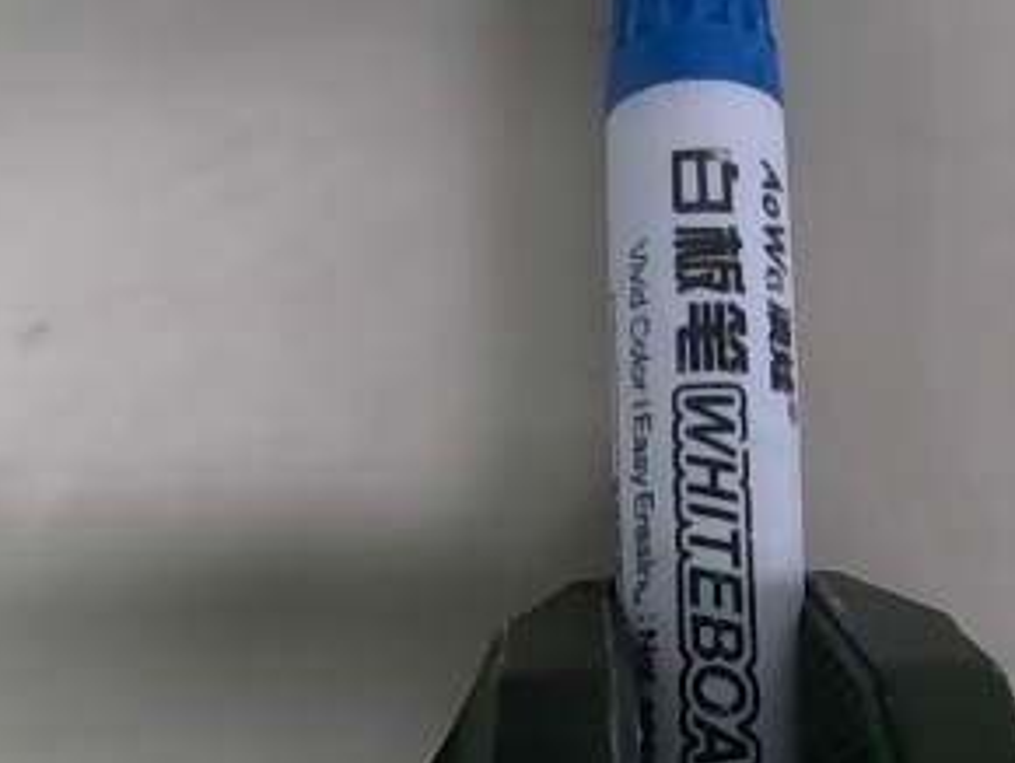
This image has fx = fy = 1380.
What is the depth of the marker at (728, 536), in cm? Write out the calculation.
True size ≈ 1.2 cm
Edges: (622, 541), (800, 533)
Size in the image = sqrt((800 - 622)^2 + (541 - 533)^2) = 178 px
Distance from the camera = focal length * true size / size in the image = 1380 * 1.2 / 178 = 9.3 cm
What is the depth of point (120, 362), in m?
0.107
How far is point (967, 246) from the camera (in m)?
0.108
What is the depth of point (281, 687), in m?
0.101
